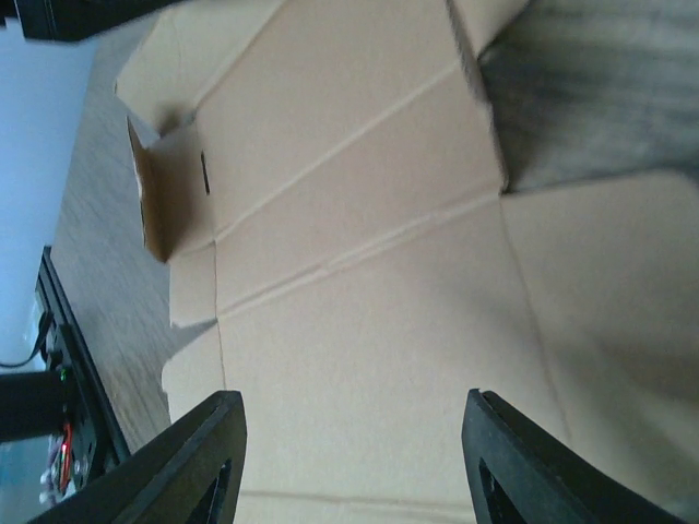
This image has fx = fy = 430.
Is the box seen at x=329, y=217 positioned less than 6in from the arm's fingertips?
Yes

